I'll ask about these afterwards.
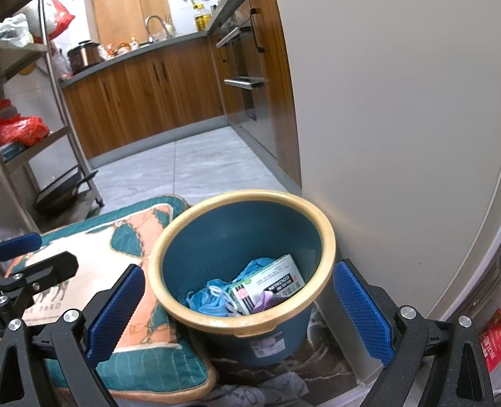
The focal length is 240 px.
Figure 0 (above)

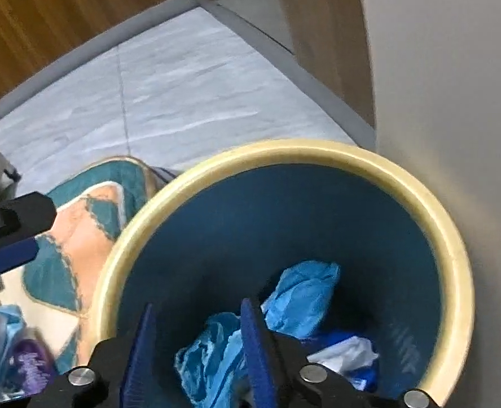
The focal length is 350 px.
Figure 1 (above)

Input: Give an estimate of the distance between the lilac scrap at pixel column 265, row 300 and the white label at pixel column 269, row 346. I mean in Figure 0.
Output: 2.9 in
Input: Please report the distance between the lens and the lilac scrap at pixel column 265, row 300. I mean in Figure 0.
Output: 13.6 in
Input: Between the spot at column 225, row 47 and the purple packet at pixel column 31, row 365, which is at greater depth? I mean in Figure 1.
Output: The spot at column 225, row 47
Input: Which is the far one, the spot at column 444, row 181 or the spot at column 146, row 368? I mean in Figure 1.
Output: The spot at column 444, row 181
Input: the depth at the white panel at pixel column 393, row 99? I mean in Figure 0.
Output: 5.8 in
